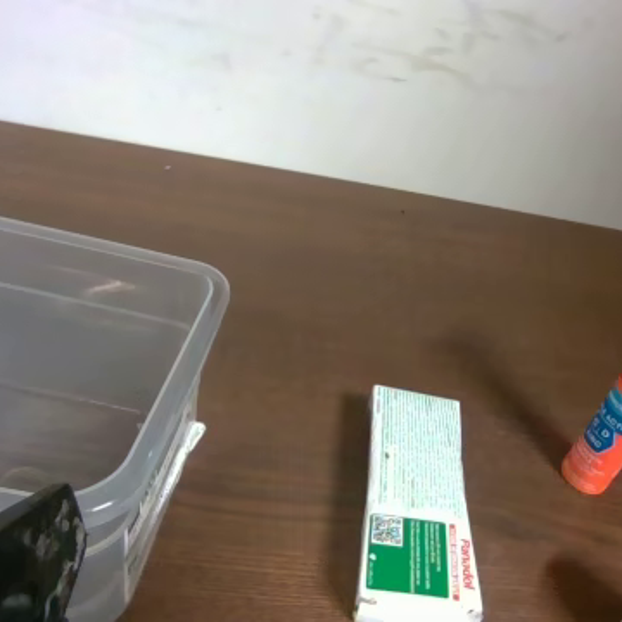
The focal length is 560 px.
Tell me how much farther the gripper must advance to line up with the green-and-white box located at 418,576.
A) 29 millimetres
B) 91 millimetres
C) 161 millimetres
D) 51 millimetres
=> B
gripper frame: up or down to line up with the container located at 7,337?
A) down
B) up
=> A
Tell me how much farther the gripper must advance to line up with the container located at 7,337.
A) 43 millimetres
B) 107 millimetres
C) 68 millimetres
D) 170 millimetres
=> D
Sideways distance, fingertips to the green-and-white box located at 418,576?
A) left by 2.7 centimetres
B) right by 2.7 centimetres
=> B
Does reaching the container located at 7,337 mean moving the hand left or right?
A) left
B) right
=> A
